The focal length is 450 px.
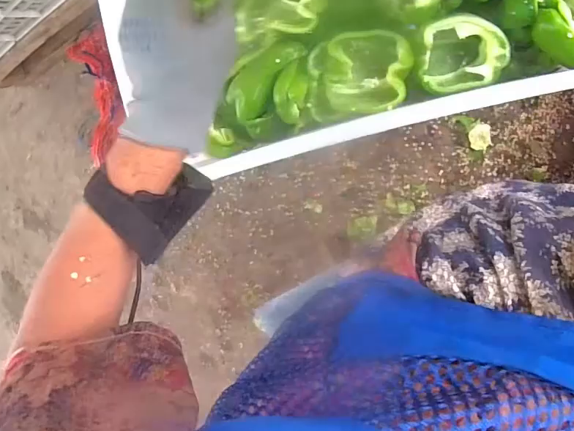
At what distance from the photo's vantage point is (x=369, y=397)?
212 mm

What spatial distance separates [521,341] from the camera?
0.215 m

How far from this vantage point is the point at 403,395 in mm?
202

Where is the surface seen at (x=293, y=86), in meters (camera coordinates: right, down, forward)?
(0.004, -0.125, 0.425)

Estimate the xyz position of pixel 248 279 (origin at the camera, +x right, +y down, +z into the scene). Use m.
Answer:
(-0.068, 0.111, 0.792)

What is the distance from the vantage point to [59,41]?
70.6cm

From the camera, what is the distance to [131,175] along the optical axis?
0.939 ft

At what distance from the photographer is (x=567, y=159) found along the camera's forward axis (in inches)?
22.93

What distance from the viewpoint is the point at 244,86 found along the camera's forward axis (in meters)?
0.450

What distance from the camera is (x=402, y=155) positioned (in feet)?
2.167

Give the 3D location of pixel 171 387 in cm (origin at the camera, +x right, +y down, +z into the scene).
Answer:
(-6.0, 8.4, 21.2)

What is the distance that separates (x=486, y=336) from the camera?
0.729 ft
